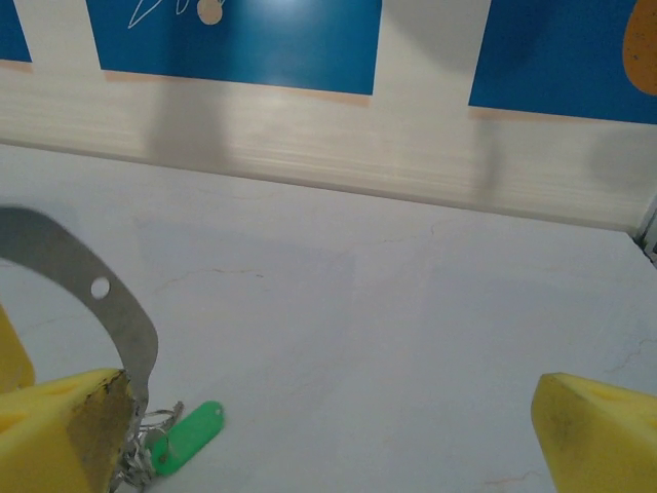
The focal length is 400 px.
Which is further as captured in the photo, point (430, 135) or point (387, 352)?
point (430, 135)

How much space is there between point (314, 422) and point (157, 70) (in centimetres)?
55.1

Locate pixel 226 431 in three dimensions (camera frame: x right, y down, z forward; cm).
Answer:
(-6.2, 11.5, 24.8)

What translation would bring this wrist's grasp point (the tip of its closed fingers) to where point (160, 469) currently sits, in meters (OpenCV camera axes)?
(-0.094, 0.091, 0.129)

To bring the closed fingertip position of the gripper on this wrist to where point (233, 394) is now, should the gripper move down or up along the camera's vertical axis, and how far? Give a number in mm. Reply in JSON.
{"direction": "down", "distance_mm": 67}

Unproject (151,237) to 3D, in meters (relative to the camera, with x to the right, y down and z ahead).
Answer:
(-0.192, -0.010, 0.441)

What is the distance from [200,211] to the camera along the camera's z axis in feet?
1.642

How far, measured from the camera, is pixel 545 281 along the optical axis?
0.407m

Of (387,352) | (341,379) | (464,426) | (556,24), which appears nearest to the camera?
(464,426)

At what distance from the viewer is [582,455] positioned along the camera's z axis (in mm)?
78

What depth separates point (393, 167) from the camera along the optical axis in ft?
1.895

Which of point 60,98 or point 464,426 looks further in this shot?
point 60,98

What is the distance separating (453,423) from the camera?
0.262m

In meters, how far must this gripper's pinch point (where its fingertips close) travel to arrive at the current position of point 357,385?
0.202

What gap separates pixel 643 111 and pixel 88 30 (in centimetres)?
74.7

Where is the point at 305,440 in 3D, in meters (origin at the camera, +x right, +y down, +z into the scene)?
(-0.013, 0.119, 0.246)

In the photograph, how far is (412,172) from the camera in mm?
574

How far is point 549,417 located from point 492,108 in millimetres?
502

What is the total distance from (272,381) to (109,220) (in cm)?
31.2

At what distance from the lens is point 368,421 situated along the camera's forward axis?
260 mm

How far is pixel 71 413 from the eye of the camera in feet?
0.244

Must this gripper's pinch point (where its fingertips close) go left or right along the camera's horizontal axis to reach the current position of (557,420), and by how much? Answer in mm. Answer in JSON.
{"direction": "right", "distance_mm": 48}

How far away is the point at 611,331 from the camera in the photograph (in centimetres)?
34.7

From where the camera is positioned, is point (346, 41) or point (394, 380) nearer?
point (394, 380)

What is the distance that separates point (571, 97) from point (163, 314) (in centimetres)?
51.8

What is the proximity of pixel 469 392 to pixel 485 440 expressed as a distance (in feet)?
0.118

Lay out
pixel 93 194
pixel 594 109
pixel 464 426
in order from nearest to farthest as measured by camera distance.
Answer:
pixel 464 426, pixel 594 109, pixel 93 194
